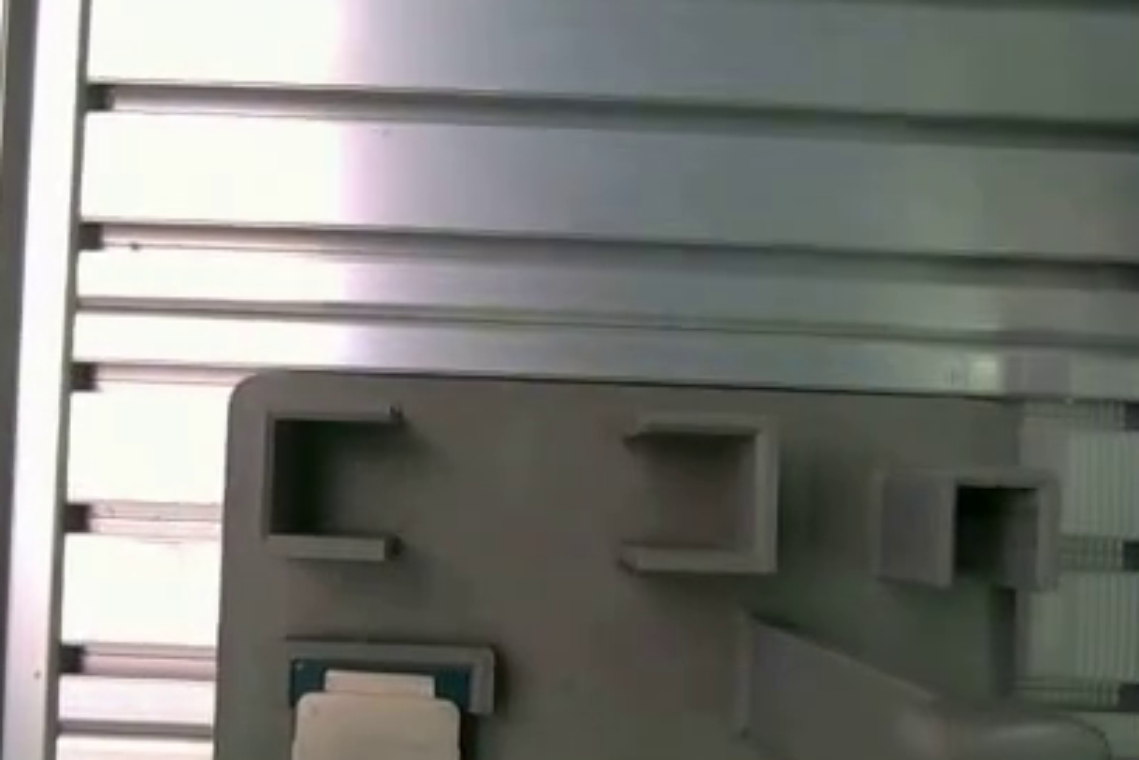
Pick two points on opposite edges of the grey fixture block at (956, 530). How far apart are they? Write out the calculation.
True span ≈ 4.5 cm
Endpoints: (876, 530), (1059, 530)
Span in the image = 1059 − 876 = 183 px
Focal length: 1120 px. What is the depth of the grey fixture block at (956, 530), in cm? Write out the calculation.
Depth = focal length × true span ÷ span in the image = 1120 × 4.5 ÷ 183 = 27.5 cm
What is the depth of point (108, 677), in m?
0.313
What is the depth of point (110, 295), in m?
0.315
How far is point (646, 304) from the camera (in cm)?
31.4
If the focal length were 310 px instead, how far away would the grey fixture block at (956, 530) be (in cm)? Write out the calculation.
Depth = focal length × true span ÷ span in the image = 310 × 4.5 ÷ 183 = 7.6 cm
